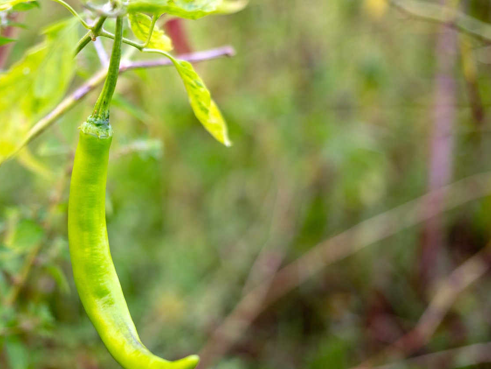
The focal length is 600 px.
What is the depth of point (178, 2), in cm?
19.6
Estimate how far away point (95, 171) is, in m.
0.207
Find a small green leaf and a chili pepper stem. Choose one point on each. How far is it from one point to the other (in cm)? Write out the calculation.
Small green leaf: at (202, 102), depth ≈ 22.9 cm
Chili pepper stem: at (109, 81), depth ≈ 19.2 cm
Difference in the image plane ≈ 3.1 cm
Depth difference = 22.9 − 19.2 = 3.7 cm
Distance = √(difference in the image plane² + depth difference²) = √(3.1² + 3.7²) = 4.8 cm
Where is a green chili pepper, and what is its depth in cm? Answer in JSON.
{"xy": [98, 253], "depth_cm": 21.2}
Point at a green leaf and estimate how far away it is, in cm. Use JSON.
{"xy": [35, 102], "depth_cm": 22.0}
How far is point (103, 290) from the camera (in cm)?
21.1
